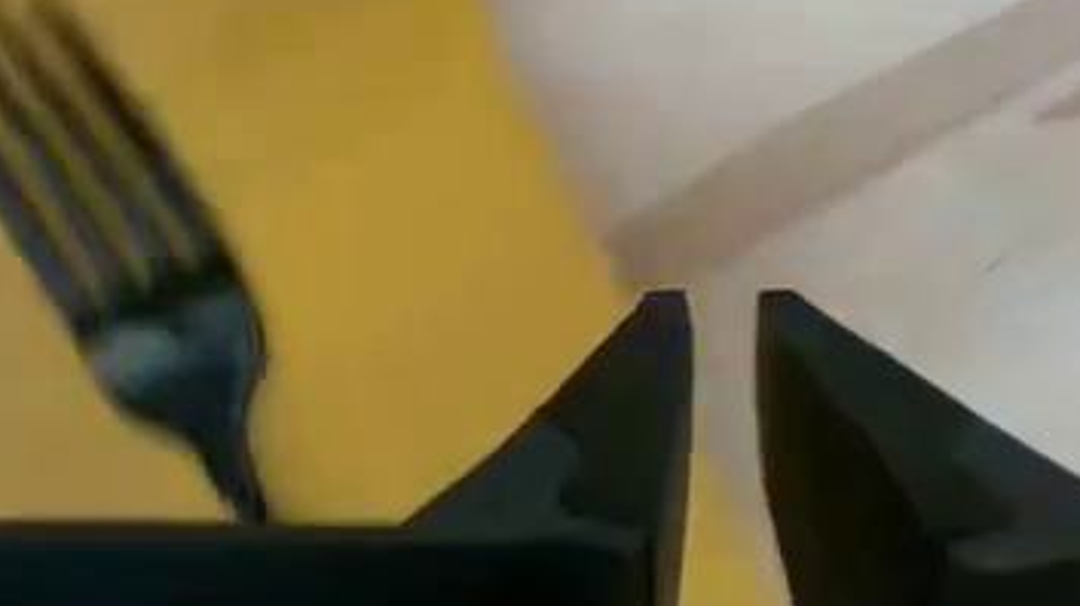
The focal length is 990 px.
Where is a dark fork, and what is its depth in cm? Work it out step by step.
Location: (90, 203)
Edges: (48, 296), (202, 202)
Size in pixels = sqrt((202 - 48)^2 + (296 - 202)^2) = 180 px
Physical size: about 2.6 cm
Depth = focal length * physical size / size in pixels = 990 * 2.6 / 180 = 14.3 cm
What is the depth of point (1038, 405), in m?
0.175
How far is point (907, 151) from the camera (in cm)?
17.0
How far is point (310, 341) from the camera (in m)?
0.151
